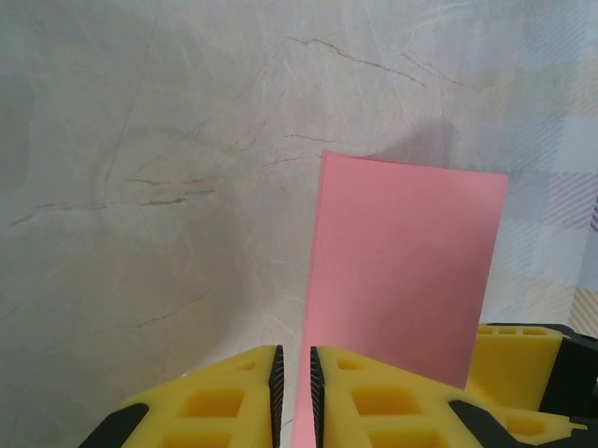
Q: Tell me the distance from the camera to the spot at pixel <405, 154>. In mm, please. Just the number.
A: 145
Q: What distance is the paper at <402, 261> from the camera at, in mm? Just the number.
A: 129
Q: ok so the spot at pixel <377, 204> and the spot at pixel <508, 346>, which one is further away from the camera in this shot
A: spot at pixel <508, 346>
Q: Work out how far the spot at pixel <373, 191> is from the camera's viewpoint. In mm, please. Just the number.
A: 121
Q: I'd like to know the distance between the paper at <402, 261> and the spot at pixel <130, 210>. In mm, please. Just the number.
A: 91
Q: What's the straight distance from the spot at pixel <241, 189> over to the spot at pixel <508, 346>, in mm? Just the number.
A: 161
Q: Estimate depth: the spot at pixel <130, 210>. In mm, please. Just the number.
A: 76
